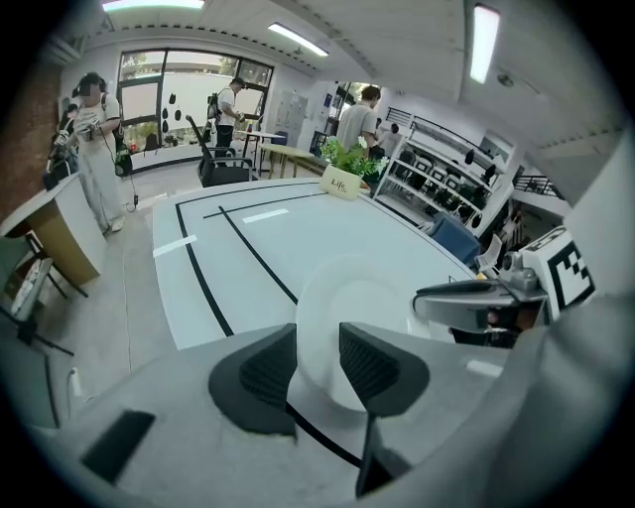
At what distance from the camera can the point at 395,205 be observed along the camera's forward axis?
108.93 inches

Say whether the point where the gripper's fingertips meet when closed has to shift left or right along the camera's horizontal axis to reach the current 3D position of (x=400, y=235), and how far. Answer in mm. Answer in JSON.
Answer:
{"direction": "right", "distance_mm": 208}

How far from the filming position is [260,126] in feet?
10.511

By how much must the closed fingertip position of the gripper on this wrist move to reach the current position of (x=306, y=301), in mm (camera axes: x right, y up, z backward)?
(-19, 0, -41)

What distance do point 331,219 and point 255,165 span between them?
3310 mm

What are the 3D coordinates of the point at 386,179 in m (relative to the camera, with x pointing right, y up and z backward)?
(1.472, 1.506, -2.842)

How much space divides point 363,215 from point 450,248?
204.6 cm

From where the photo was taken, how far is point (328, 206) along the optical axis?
36.1 centimetres

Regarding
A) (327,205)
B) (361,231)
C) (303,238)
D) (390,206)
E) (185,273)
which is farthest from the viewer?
(390,206)

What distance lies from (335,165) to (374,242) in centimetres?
27.2

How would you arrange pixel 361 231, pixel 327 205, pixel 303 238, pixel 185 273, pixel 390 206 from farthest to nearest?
pixel 390 206, pixel 327 205, pixel 361 231, pixel 303 238, pixel 185 273

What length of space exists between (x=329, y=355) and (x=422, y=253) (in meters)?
0.334

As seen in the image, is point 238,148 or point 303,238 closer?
point 303,238

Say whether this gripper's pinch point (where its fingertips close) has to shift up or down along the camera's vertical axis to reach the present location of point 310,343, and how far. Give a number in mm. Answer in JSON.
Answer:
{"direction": "down", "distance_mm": 31}

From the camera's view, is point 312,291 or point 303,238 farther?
point 303,238

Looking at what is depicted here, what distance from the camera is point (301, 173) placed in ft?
10.819

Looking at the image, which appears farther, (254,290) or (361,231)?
(361,231)

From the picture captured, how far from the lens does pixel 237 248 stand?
0.192 meters

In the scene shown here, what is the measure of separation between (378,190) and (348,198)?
287.1cm

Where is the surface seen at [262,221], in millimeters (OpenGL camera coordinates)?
(-95, 49, -249)

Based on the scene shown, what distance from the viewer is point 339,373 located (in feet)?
0.353

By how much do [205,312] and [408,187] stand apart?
315.8cm

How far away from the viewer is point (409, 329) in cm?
15.4

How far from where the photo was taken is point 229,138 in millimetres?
1851

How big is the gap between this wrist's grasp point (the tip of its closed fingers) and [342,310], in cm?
5.3

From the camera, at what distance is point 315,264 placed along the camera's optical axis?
0.209 m

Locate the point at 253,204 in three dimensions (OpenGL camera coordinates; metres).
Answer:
(-0.127, 0.090, -0.280)
